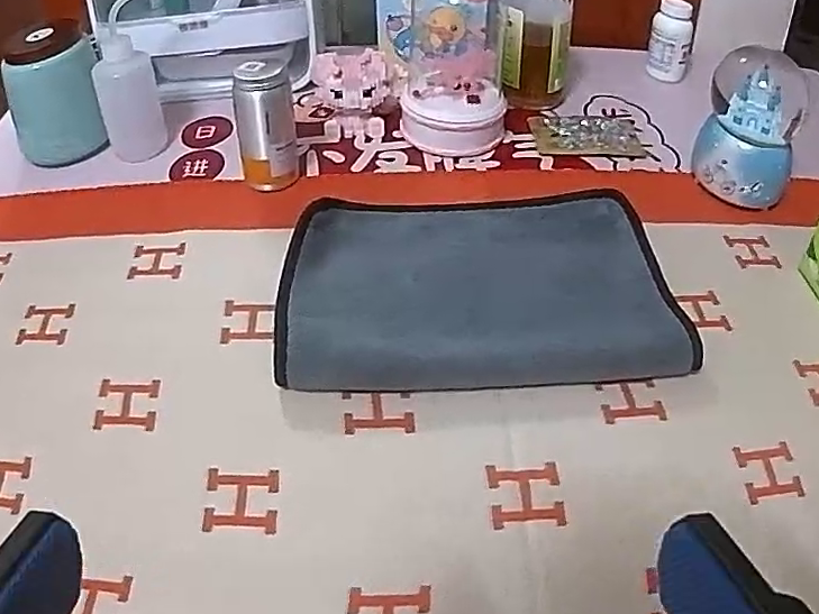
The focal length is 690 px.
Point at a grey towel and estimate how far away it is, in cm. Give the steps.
Location: (480, 292)
Edge pixels: (277, 300), (668, 285)
Size in pixels = √((668 − 277)² + (300 − 285)²) = 391 px
Actual size ≈ 29.8 cm
Depth = focal length × actual size / size in pixels = 690 × 29.8 / 391 = 52.6 cm
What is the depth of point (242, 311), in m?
0.53
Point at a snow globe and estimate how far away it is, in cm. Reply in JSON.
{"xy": [746, 129], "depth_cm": 55.4}
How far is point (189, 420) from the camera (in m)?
0.46
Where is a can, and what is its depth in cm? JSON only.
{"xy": [266, 126], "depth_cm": 58.6}
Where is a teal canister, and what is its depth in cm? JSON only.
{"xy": [54, 97], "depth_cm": 62.5}
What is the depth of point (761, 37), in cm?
82.0
